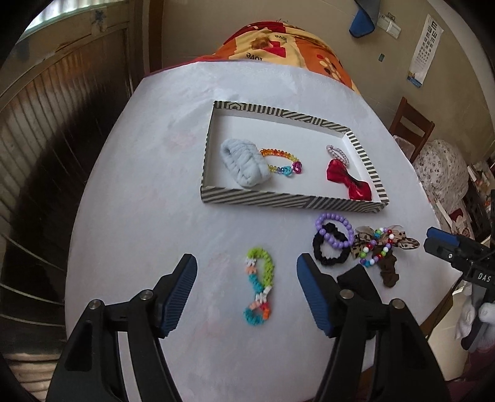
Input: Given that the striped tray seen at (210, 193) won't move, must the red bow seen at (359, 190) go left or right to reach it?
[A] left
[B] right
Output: A
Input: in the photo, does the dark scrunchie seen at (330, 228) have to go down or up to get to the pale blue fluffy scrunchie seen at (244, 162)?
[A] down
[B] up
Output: B
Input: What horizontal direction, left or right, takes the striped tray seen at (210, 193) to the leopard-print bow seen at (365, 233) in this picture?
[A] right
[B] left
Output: A
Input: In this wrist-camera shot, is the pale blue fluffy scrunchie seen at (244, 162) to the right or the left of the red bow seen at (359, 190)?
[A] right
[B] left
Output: B
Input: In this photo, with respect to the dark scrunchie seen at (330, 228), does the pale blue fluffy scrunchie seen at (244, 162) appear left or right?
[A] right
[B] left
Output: B
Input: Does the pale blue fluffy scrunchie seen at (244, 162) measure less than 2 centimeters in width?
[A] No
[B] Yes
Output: A
